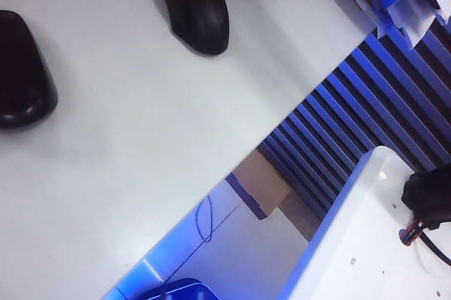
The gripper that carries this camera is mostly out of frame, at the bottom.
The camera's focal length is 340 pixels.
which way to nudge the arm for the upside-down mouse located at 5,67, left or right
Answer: left
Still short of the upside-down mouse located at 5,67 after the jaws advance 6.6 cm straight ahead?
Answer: yes
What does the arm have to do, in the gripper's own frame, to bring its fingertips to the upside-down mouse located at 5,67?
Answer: left by 13.2 cm / up by 2.5 cm / forward by 16.1 cm
